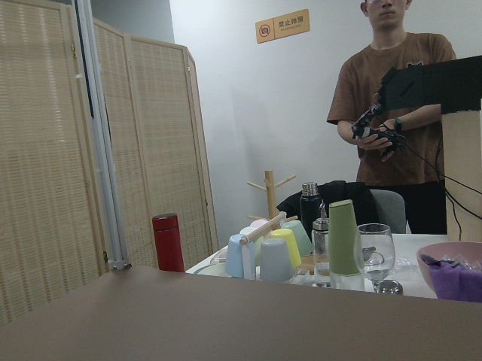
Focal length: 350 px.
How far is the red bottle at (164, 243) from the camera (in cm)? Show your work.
Actual size ≈ 5.8 cm
Opposite edges: (156, 245), (180, 241)
Size in pixels = √((180 - 156)² + (245 - 241)²) = 24 px
Distance from the camera = focal length · actual size / size in pixels = 350 · 5.8 / 24 = 84.6 cm
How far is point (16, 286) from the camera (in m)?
1.137
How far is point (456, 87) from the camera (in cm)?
100.0
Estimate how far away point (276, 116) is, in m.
2.645
